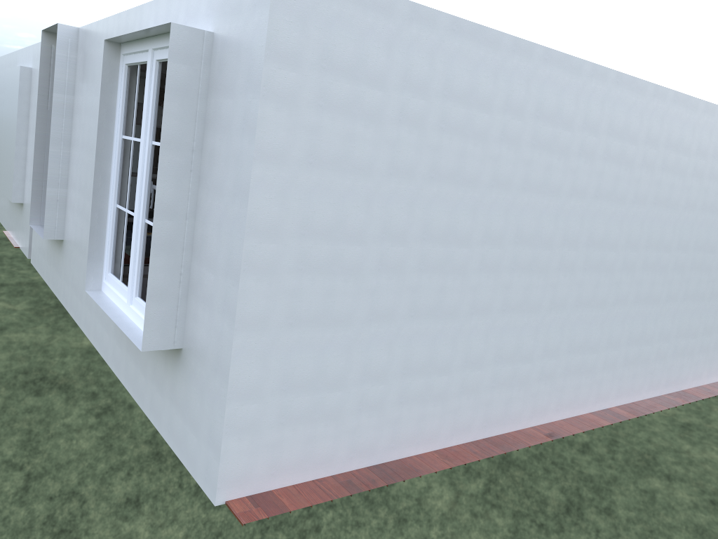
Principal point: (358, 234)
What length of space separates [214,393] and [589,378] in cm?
357

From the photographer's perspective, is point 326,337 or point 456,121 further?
point 456,121

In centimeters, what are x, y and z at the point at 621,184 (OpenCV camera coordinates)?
(226, -43, 535)

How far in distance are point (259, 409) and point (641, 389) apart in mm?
4331

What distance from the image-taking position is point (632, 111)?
17.2 feet

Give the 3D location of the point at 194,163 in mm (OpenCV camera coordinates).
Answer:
(-1013, -436, 3824)

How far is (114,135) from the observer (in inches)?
194

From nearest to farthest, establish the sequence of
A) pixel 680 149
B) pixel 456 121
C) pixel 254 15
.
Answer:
pixel 254 15 < pixel 456 121 < pixel 680 149

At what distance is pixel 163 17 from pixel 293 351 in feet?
8.57

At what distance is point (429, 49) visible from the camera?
3.84 meters

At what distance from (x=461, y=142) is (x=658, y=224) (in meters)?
2.75

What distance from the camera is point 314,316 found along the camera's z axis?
146 inches

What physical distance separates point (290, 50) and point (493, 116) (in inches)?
64.2

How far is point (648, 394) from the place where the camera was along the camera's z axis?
6322 millimetres

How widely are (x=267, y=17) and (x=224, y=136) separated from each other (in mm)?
733

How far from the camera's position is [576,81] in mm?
4737

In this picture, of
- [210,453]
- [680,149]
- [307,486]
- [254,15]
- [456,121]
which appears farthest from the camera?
[680,149]

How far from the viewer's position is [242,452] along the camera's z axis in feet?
11.7

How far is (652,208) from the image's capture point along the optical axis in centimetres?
572

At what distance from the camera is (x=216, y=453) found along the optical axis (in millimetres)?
3541

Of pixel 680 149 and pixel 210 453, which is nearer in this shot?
pixel 210 453

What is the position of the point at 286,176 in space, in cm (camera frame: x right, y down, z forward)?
(-40, -32, 342)
